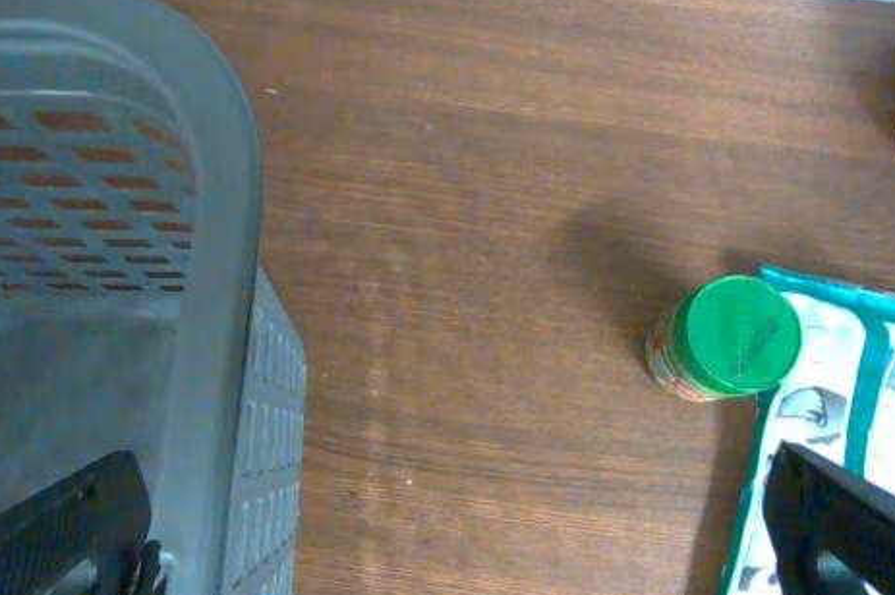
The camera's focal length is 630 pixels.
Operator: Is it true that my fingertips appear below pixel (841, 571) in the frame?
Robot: no
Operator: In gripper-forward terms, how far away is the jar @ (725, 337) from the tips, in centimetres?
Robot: 23.0 cm
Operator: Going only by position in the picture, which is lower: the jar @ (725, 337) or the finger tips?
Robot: the finger tips
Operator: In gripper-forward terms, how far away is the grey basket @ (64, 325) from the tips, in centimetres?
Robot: 28.2 cm
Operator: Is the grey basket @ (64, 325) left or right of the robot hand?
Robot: left
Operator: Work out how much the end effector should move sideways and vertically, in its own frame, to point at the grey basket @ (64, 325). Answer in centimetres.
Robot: left by 26.3 cm, down by 14.8 cm
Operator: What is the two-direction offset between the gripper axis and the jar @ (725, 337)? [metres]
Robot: right by 0.151 m, down by 0.122 m
